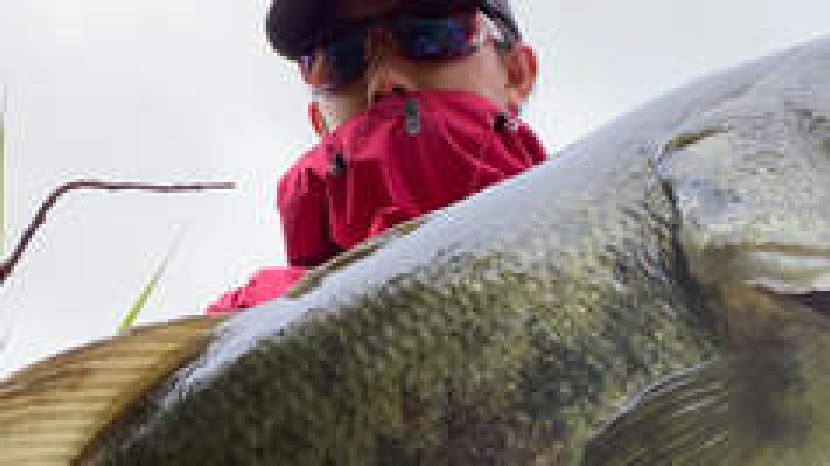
> From this vantage point, how far off is the sunglasses (millimetres)? Digits only.
1003
